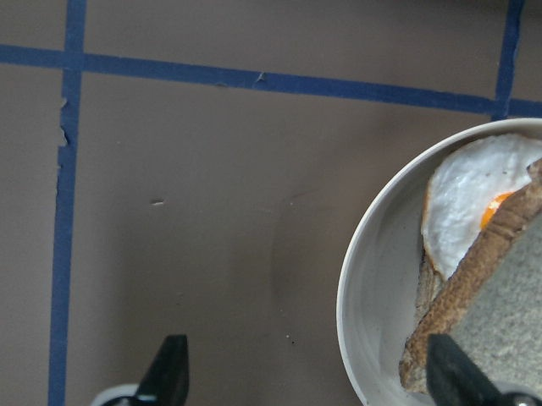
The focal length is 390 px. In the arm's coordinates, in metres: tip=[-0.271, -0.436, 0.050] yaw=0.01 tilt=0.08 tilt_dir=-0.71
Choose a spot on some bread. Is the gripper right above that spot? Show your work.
Bread: at (488, 306)
Spot straight below the gripper: (287, 285)
Offset right in the image ≈ 0.090 m
Offset up in the image ≈ 0.004 m
Image right, in the arm's axes = (cos(yaw), sin(yaw)) = (cos(0.01), sin(0.01)) = (1.000, 0.010)
Image up, in the arm's axes = (-sin(yaw), cos(yaw)) = (-0.010, 1.000)
Move = offset right × image right + offset up × image up = 0.090 × (1.000, 0.010) + 0.004 × (-0.010, 1.000) = (0.090, 0.005) m
Goal = tip + move = (-0.271, -0.436) + (0.090, 0.005) = (-0.181, -0.431) m
Length of the move = √(0.090² + 0.005²) = 0.090 m
Lined up (within 0.02 m)? 0.090 ≥ 0.02, so no
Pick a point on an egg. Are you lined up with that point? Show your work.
Egg: at (480, 173)
Spot straight below the gripper: (287, 285)
Offset right in the image ≈ 0.095 m
Offset up in the image ≈ 0.065 m
Image right, in the arm's axes = (cos(yaw), sin(yaw)) = (cos(0.01), sin(0.01)) = (1.000, 0.010)
Image up, in the arm's axes = (-sin(yaw), cos(yaw)) = (-0.010, 1.000)
Move = offset right × image right + offset up × image up = 0.095 × (1.000, 0.010) + 0.065 × (-0.010, 1.000) = (0.094, 0.066) m
Goal = tip + move = (-0.271, -0.436) + (0.094, 0.066) = (-0.177, -0.370) m
Length of the move = √(0.094² + 0.066²) = 0.115 m
Lined up (within 0.02 m)? 0.115 ≥ 0.02, so no
